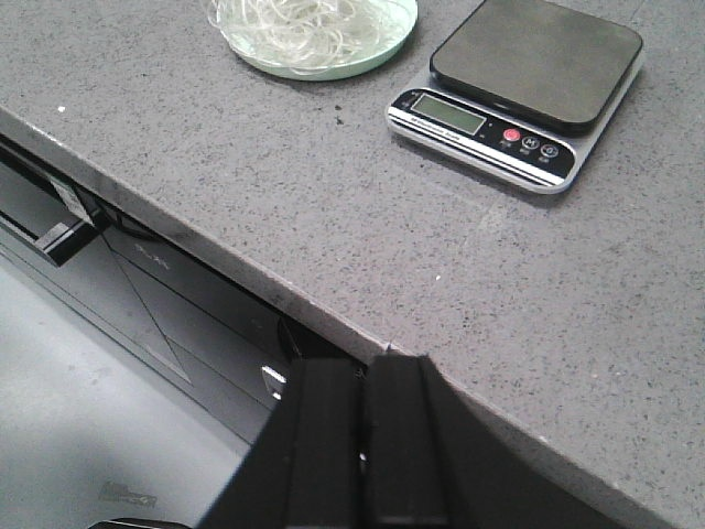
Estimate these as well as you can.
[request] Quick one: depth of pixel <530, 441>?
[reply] Close to 11.9 inches.
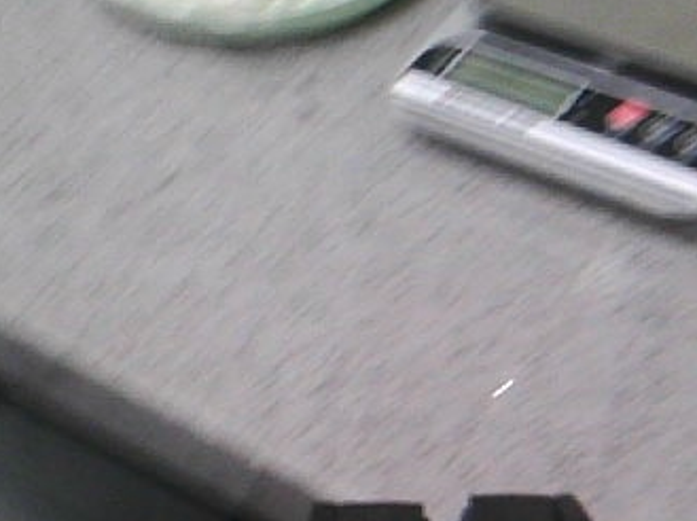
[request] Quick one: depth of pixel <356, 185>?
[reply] Close to 16.6 inches.
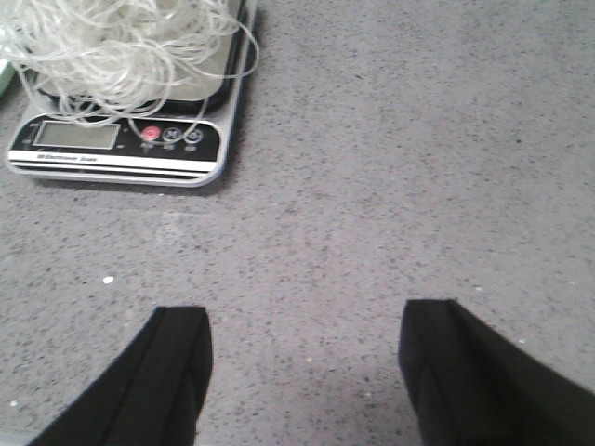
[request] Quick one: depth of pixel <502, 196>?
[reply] Close to 12.0 inches.
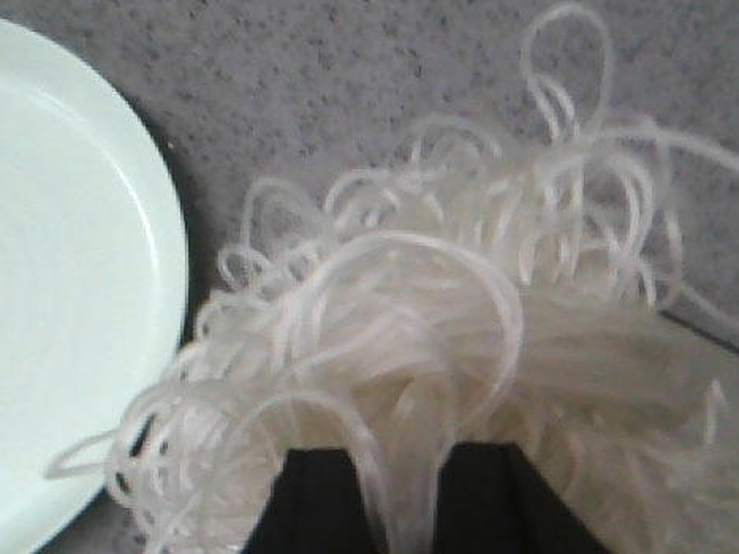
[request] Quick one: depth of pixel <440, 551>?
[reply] Close to 3.4 inches.
